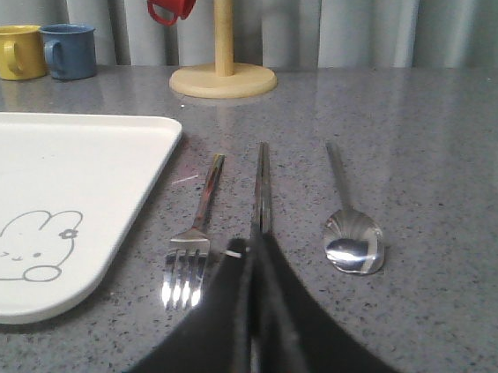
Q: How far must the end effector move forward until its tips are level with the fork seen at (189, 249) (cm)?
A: 11.8 centimeters
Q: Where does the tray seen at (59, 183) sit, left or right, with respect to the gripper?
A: left
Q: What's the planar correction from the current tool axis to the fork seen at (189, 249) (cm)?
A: left: 3.7 centimeters / down: 7.1 centimeters
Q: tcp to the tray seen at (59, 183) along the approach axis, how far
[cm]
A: 21.0 centimeters
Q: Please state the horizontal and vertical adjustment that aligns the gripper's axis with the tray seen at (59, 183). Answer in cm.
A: left: 14.9 centimeters / down: 7.2 centimeters
